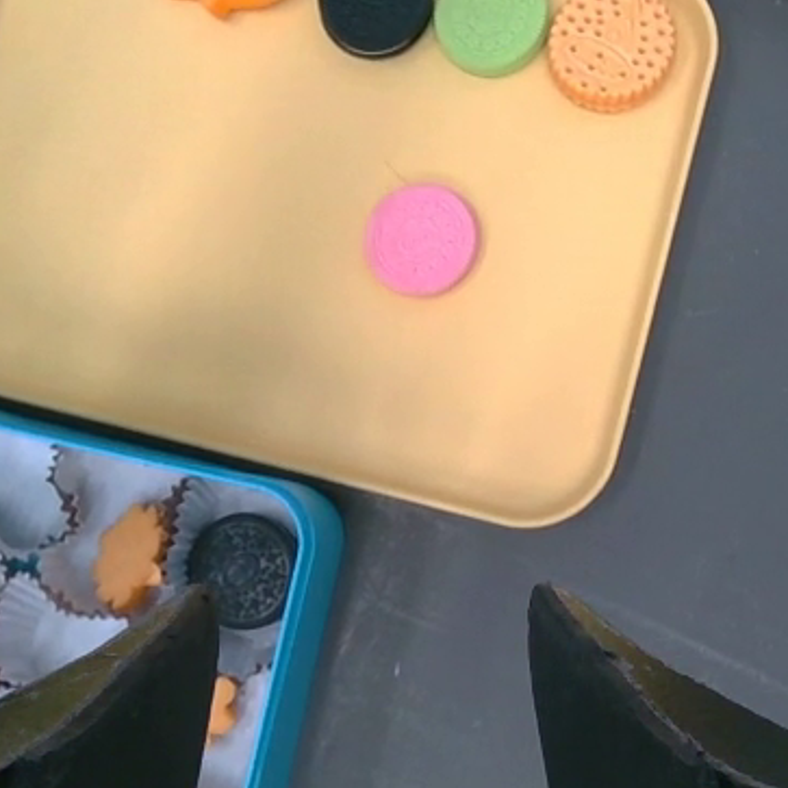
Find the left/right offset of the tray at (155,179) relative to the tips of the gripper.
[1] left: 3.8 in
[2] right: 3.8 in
[1] left: 3.8 in

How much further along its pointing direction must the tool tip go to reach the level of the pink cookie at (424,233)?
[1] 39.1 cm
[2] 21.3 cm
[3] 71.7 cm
[2] 21.3 cm

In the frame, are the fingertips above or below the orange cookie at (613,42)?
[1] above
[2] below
[2] below

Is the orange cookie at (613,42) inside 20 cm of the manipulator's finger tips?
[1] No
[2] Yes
[1] No

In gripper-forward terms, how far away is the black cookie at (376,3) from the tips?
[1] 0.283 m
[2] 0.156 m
[1] 0.283 m

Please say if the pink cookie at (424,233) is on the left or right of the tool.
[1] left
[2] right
[2] right

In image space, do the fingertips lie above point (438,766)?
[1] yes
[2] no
[1] yes

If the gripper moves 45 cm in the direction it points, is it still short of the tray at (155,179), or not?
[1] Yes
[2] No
[2] No

